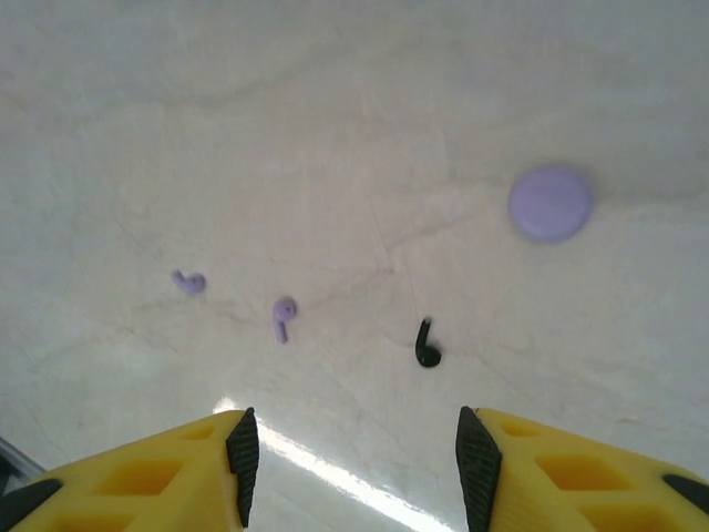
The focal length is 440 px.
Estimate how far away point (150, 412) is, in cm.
36.6
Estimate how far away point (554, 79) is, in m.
0.299
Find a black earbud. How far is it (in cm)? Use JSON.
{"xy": [427, 354], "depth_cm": 29.8}
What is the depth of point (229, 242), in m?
0.362
